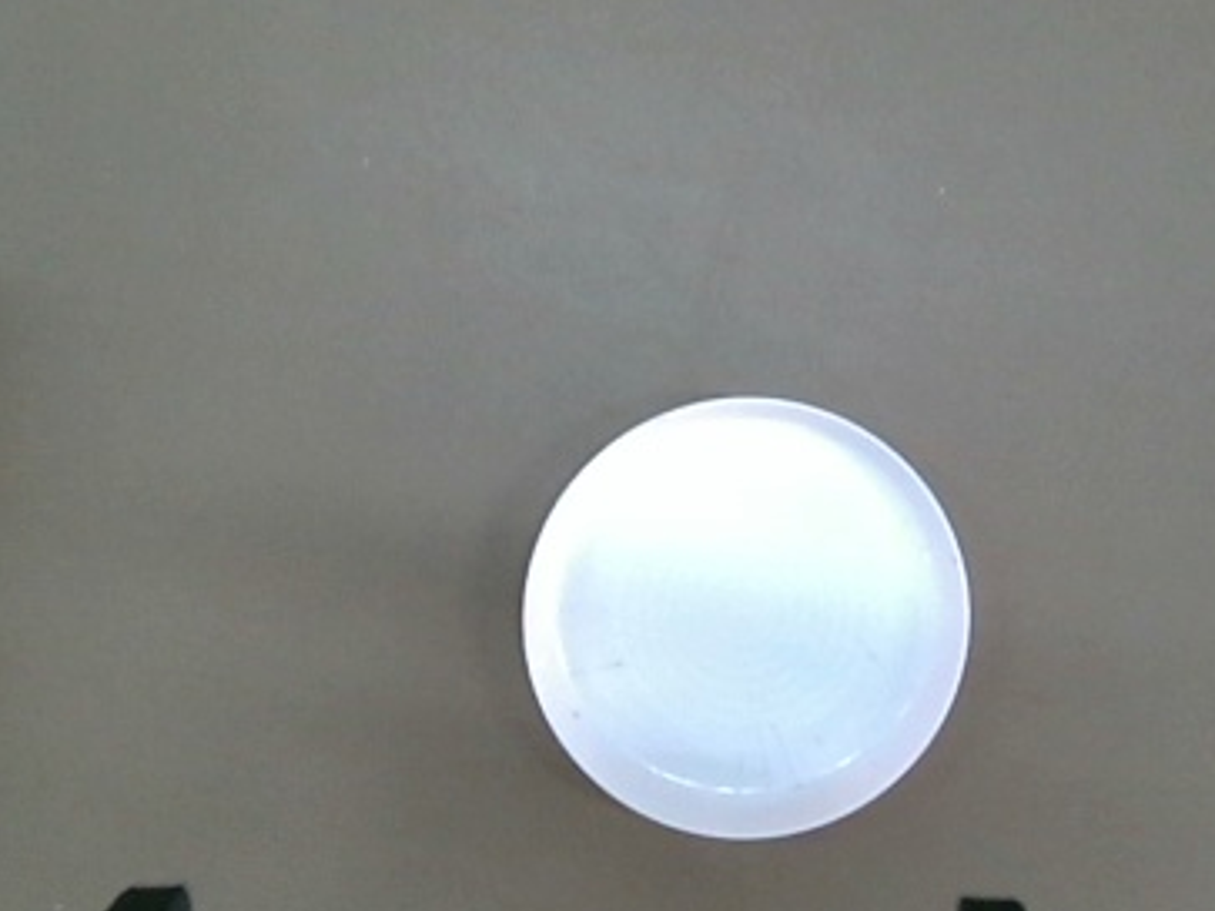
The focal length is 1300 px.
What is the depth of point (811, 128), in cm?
53.7
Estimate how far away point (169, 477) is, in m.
0.547
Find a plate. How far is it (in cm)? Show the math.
Location: (748, 577)
Edge pixels: (523, 617), (968, 617)
Span in pixels = 968 - 523 = 445 px
Real span ≈ 18.4 cm
Distance = focal length × real span / span in pixels = 1300 × 18.4 / 445 = 53.8 cm
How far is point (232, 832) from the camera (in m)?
0.559
